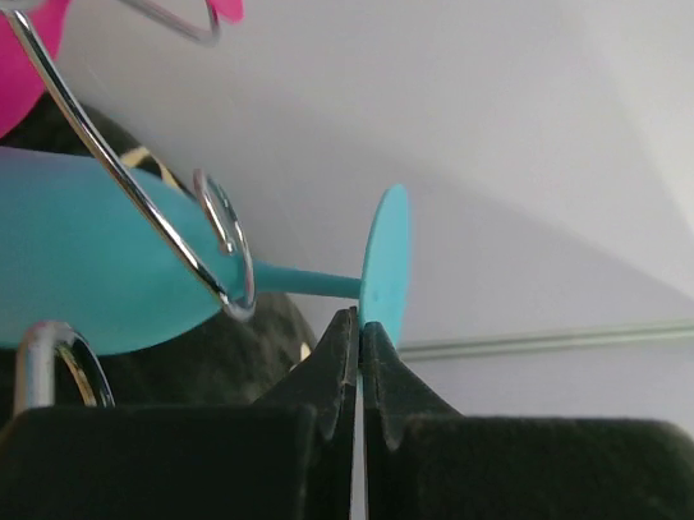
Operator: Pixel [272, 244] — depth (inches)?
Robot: Around 25.4 inches.
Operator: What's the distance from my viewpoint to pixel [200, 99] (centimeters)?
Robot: Approximately 44.2 centimeters.
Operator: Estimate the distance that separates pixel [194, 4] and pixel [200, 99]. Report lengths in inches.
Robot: It comes to 3.5 inches.
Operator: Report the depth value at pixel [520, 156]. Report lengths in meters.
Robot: It's 0.502 meters away.
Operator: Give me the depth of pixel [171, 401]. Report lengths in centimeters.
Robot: It's roughly 36.7 centimeters from the lens.
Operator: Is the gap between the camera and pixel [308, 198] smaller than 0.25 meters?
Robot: No
